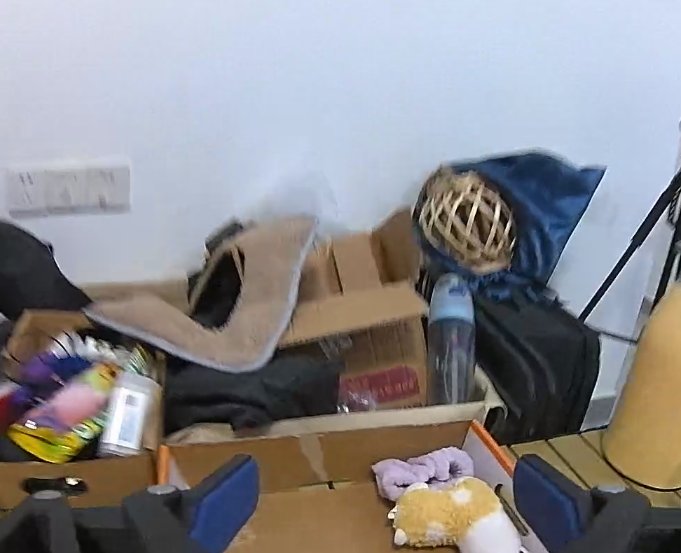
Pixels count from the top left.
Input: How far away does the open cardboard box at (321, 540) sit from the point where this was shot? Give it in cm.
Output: 44.3 cm
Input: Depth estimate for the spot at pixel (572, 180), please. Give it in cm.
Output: 94.9 cm
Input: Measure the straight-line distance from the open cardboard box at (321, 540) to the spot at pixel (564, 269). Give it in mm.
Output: 1040 mm
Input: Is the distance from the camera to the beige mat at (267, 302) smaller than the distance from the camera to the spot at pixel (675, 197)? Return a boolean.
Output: true
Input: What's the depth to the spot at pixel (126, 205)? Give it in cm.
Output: 94.4 cm
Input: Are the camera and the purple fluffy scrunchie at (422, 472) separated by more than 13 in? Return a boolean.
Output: true
